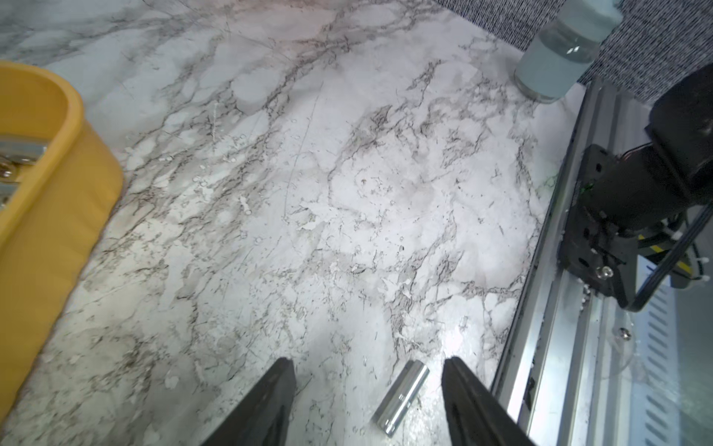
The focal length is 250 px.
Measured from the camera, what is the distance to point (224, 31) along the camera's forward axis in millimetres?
292

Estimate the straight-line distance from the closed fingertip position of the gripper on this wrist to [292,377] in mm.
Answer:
28

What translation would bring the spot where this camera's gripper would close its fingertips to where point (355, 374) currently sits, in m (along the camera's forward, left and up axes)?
(0.070, 0.006, -0.041)

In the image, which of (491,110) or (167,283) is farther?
(491,110)

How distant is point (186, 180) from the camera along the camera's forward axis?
20.3cm

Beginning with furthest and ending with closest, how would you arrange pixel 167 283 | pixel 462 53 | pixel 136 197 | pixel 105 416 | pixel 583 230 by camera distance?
pixel 462 53 → pixel 583 230 → pixel 136 197 → pixel 167 283 → pixel 105 416

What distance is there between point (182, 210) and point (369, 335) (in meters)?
0.17

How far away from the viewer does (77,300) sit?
15.5 cm

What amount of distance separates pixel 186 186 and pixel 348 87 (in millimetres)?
197

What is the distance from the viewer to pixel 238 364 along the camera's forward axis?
156 mm

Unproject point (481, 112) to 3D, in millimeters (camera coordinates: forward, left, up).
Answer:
(318, -150, 136)

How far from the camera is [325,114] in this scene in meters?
0.27

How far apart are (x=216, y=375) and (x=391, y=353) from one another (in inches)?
4.39

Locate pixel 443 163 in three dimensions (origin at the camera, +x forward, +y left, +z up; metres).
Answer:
(0.266, -0.085, 0.062)

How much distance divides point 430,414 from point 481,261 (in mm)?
121

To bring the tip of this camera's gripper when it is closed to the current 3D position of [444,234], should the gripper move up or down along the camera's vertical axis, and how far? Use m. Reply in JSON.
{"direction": "up", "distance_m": 0.044}

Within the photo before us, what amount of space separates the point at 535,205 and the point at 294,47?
0.33 meters

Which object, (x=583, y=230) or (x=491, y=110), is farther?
(x=491, y=110)

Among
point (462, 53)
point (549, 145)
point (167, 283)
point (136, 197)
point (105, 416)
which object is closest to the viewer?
point (105, 416)

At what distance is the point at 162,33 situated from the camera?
0.27 m

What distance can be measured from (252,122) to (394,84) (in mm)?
175

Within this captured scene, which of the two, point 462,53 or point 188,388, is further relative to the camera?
point 462,53

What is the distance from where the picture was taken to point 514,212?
0.26 meters

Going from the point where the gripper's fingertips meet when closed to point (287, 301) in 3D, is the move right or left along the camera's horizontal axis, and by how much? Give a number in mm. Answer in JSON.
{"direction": "left", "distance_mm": 54}

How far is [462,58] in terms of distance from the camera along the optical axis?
36.7cm

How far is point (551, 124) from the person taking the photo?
336 mm

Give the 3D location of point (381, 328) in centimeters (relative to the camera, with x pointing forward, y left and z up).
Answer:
(18.1, -1.2, -6.9)
